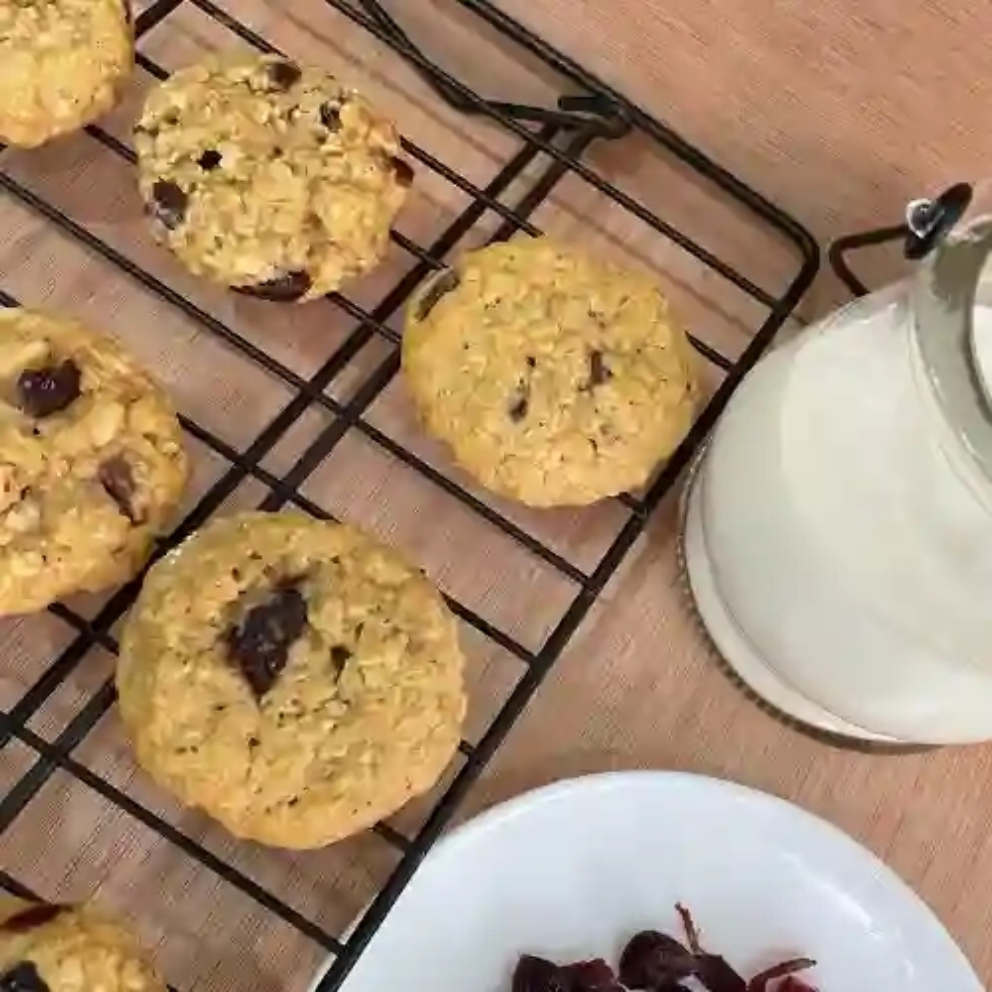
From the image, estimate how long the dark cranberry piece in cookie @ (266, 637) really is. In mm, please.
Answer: 19 mm
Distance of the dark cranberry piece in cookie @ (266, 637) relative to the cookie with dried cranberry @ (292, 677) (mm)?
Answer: 8 mm
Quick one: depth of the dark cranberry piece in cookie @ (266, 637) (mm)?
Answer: 448 mm
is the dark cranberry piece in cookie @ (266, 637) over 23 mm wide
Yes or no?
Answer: no
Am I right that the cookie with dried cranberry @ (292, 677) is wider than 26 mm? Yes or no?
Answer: yes
